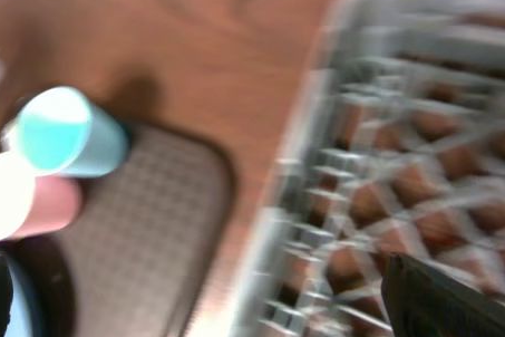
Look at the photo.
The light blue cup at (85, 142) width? I'd put it at 9.6 cm.
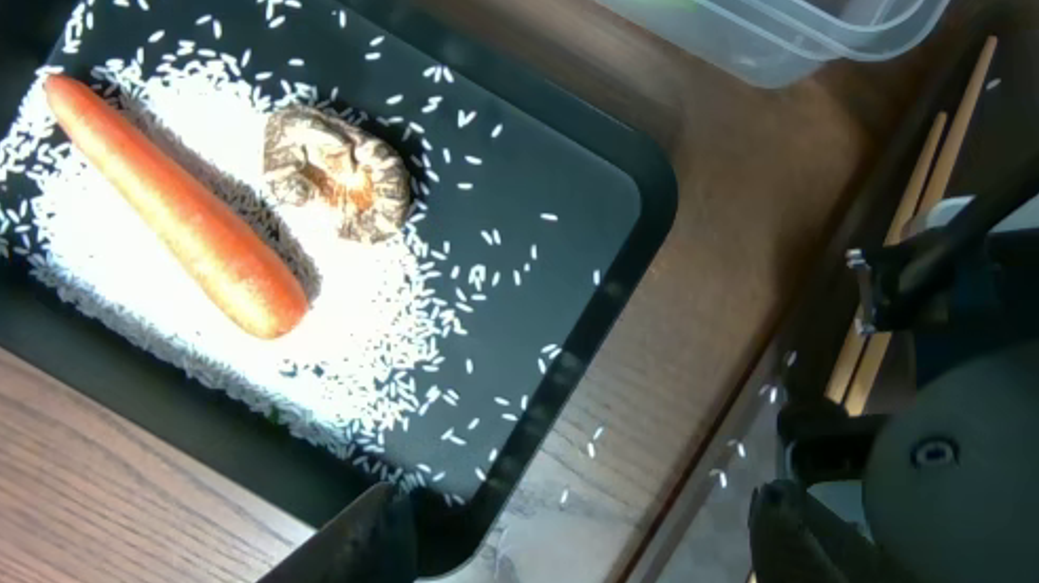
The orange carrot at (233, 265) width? I'd put it at 2.4 cm.
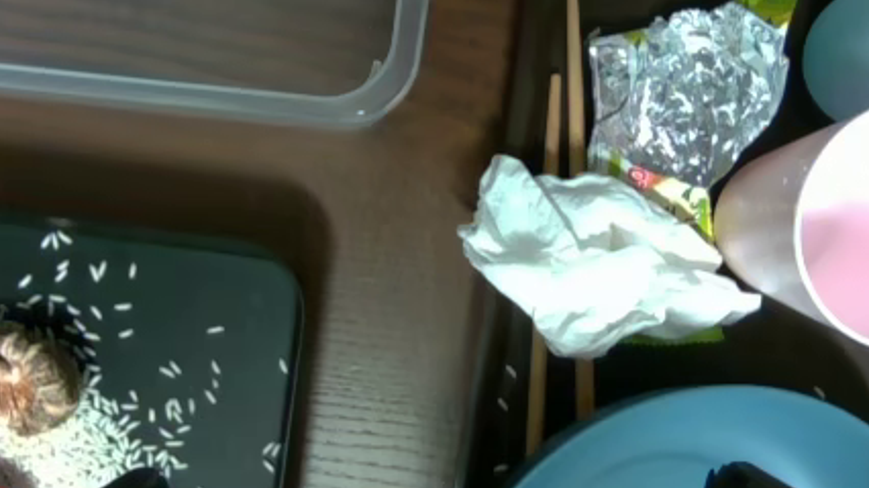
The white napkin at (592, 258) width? I'd put it at 6.3 cm.
